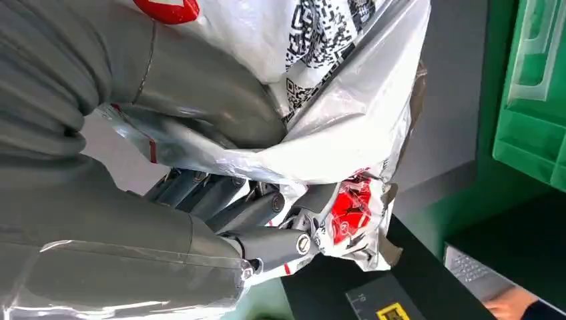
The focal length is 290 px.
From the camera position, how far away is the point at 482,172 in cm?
45.3

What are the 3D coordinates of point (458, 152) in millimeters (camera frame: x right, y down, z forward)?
(241, -13, 395)

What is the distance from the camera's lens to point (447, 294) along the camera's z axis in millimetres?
271

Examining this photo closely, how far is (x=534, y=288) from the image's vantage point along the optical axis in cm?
39.1

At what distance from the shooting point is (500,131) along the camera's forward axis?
15.83 inches

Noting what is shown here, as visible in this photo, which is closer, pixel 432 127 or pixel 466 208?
pixel 432 127

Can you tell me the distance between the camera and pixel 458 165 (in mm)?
409

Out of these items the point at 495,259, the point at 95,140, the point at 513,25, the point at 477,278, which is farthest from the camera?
the point at 477,278

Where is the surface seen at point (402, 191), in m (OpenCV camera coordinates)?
(0.163, 0.040, 0.396)

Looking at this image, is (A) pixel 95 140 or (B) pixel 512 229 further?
(B) pixel 512 229

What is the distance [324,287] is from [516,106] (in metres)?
0.34

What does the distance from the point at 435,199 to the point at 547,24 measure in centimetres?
24.4

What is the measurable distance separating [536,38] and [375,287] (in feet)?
1.09

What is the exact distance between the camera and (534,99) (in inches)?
13.72

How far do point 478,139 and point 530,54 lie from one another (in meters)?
0.11

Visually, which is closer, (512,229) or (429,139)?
(429,139)

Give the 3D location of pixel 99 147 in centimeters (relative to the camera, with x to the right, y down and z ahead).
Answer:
(-15.9, -1.3, 24.8)

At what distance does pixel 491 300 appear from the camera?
2.330 feet

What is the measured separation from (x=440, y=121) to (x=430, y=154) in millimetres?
47

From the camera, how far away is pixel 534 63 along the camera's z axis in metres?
0.34

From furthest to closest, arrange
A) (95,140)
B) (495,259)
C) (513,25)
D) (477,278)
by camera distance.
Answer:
1. (477,278)
2. (495,259)
3. (513,25)
4. (95,140)

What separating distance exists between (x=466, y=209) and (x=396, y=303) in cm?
30.7

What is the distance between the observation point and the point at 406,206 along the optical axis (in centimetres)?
41.8
